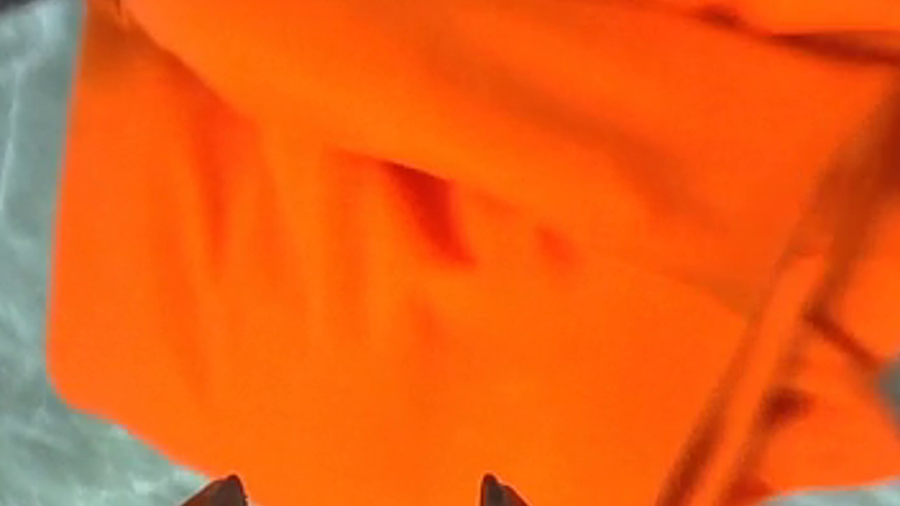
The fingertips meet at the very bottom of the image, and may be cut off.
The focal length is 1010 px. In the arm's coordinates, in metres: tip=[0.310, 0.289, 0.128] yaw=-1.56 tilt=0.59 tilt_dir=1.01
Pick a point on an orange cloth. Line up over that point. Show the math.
Orange cloth: pixel (568, 185)
Going straight down, the gripper lands at: (550, 296)
Error right in the picture ≈ 0.002 m
Error up in the picture ≈ 0.024 m
Picture right, in the arm's axes = (cos(yaw), sin(yaw)) = (cos(-1.56), sin(-1.56)) = (0.011, -1.000)
Picture up, in the arm's axes = (-sin(yaw), cos(yaw)) = (1.000, 0.011)
Move = error right * picture right + error up * picture up = 0.002 * (0.011, -1.000) + 0.024 * (1.000, 0.011) = (0.024, -0.002) m
Goal = tip + move = (0.310, 0.289) + (0.024, -0.002) = (0.334, 0.287) m
Distance to move = sqrt(0.024^2 + (-0.002)^2) = 0.024 m
Lined up to begin with (within 0.02 m)? 0.024 >= 0.02, so no
